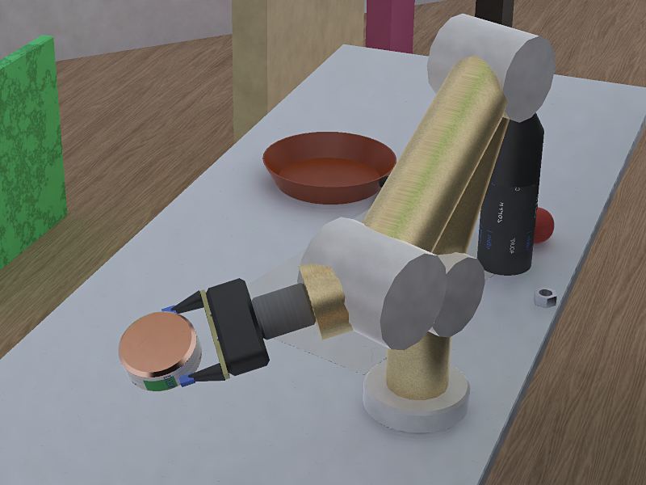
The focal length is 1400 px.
<question>Which is farther out, the pan near column 329, row 166 or the can near column 159, row 351?</question>
<answer>I think the pan.</answer>
<question>How long would a straight line from the can near column 159, row 351 to the nut near column 545, row 297 be?</question>
<answer>About 0.83 m apart.</answer>
<question>Need depth of the bottle near column 512, row 201 from the camera.</question>
<answer>2.16 m.</answer>
<question>How far does the camera sit from point column 495, row 305?</question>
<answer>It's roughly 2.14 m from the lens.</answer>
